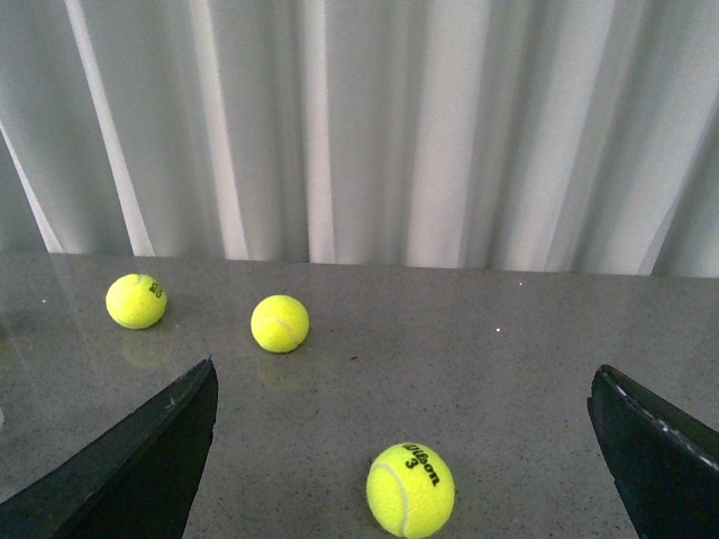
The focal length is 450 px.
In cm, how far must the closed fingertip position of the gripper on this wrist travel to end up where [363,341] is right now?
46.0

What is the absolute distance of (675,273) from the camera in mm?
737

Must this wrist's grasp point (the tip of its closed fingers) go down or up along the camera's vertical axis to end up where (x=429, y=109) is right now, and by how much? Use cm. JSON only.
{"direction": "up", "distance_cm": 24.9}

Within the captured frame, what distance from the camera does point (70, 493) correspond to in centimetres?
6.2

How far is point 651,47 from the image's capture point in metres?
0.570

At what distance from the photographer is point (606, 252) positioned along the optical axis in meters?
0.726

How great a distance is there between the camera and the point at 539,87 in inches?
23.59

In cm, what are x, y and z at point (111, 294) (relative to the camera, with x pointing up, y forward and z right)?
(-2.4, 54.6, -30.5)

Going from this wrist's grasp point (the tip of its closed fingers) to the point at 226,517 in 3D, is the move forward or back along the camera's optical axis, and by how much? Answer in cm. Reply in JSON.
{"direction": "forward", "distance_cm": 25.8}

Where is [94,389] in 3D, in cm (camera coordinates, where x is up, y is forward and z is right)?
(-12.4, 47.9, -28.6)

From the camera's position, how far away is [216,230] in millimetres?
740

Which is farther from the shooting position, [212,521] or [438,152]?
[438,152]

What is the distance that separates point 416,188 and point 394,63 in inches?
6.94

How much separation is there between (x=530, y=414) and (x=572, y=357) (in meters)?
0.122

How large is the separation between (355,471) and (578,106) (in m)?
0.532

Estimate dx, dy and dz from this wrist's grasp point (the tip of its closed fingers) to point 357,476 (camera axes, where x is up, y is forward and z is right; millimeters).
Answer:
(-155, 291, -10)

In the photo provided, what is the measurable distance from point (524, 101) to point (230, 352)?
51.3 centimetres

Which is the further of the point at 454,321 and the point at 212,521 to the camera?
the point at 454,321

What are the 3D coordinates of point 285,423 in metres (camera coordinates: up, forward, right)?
(-0.147, 0.441, -0.073)

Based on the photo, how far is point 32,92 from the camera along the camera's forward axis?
0.612 m

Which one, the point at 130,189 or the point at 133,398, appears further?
the point at 130,189

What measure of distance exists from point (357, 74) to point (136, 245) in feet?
1.488

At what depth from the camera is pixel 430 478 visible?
1.076 feet

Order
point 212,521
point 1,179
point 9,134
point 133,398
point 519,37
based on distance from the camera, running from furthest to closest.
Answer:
point 1,179 → point 9,134 → point 519,37 → point 133,398 → point 212,521

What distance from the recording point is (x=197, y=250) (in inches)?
30.43

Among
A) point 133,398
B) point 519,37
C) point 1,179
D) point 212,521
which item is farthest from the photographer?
point 1,179

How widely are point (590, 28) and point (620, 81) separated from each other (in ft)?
0.297
